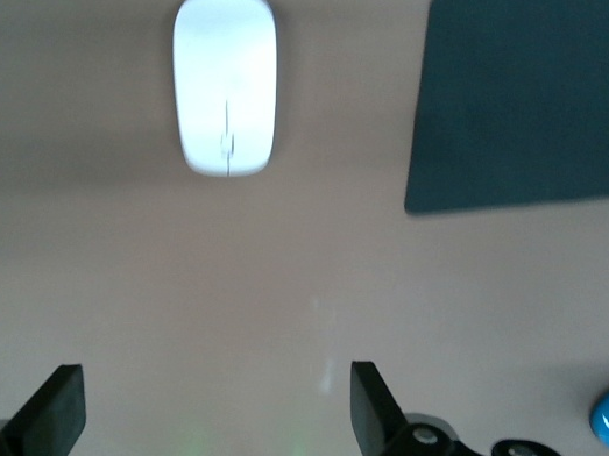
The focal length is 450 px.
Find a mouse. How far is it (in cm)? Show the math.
Pixel: (225, 82)
Edges: (174, 82), (276, 82)
Size in pixels = 276 − 174 = 102 px
Physical size ≈ 6.1 cm
Depth = focal length × physical size ÷ size in pixels = 450 × 6.1 ÷ 102 = 26.9 cm
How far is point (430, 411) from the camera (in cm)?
50.5
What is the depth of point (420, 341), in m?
0.43
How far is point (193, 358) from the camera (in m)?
0.44
